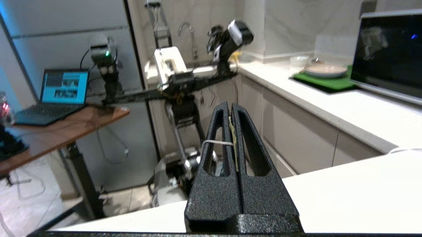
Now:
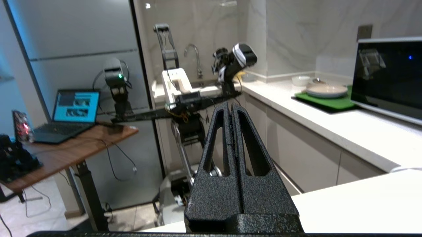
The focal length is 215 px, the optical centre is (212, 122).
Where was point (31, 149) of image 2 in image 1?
[16, 131]
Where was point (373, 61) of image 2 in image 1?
[375, 40]
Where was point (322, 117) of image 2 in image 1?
[320, 98]
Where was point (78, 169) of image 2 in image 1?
[69, 151]
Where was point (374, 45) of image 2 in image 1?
[377, 23]
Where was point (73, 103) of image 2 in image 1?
[61, 84]
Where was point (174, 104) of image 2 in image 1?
[166, 84]
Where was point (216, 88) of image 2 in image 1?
[211, 68]
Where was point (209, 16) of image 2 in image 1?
out of view
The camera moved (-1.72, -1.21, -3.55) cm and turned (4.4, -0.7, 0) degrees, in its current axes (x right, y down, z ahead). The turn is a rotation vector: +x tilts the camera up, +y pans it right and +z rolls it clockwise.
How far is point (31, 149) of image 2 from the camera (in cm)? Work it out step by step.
Match in image 1: (16, 131)
Lens distortion: small
Without the rotation = (16, 131) rotated by (-4.4, 0.7, 0) degrees = (20, 147)
Shift in x = 20 - 31 = -11 px
Pixels from centre = 20 - 212 = -192 px
Depth = (focal length × move right - pixels from centre × move ahead) / shift = (215 × (-1.72) - (-192) × (-3.55)) / (-11) = (-369.8 - 681.6) / (-11) = -1051.4 / (-11) = 95.6 cm
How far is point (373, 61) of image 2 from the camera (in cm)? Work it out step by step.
Match in image 1: (375, 40)
Lens distortion: small
Without the rotation = (375, 40) rotated by (-4.4, 0.7, 0) degrees = (375, 58)
Shift in y = 58 - 61 = -3 px, too small to triangulate
Depth by eye ≈ 78.9 cm
